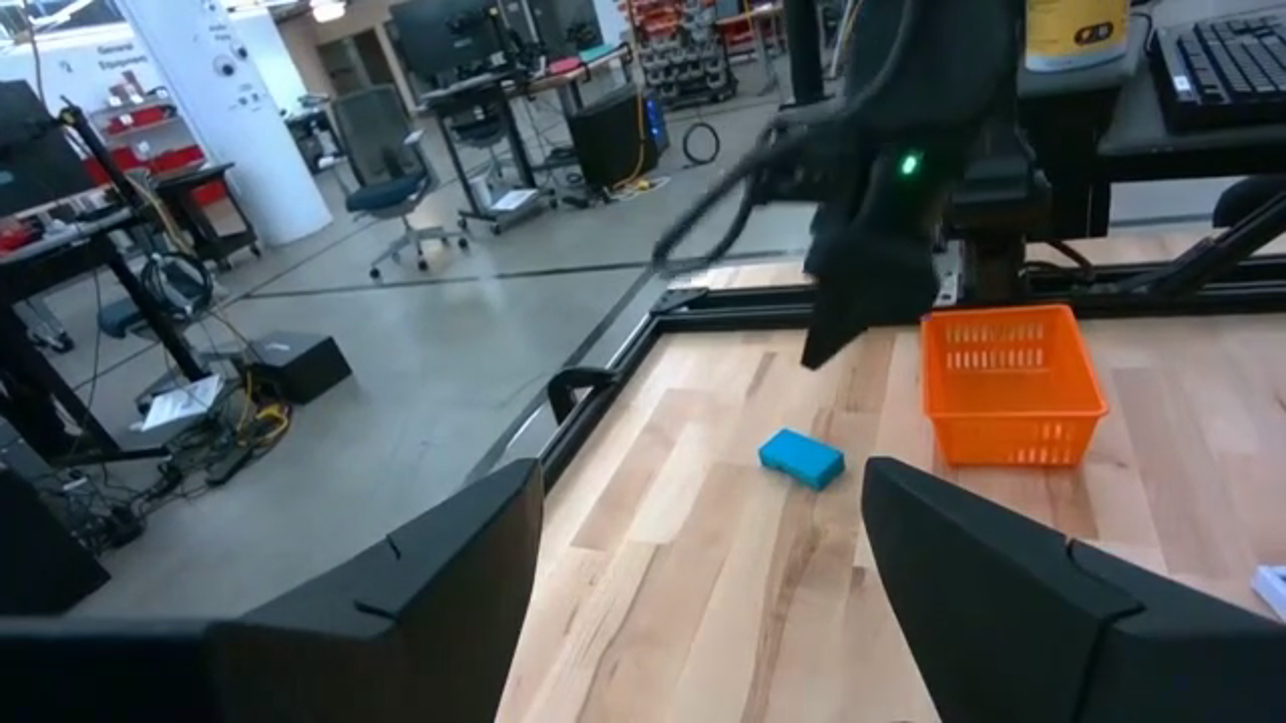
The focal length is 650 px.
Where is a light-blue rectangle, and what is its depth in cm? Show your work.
Location: (800, 460)
Edges: (765, 440), (838, 475)
Size in the image = √((838 − 765)² + (475 − 440)²) = 81 px
True size ≈ 6.7 cm
Distance = focal length × true size ÷ size in the image = 650 × 6.7 ÷ 81 = 53.8 cm
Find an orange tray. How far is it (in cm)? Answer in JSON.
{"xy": [1009, 382], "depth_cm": 55.3}
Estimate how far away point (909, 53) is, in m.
0.26
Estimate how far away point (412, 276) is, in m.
4.50
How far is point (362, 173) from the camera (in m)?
4.43
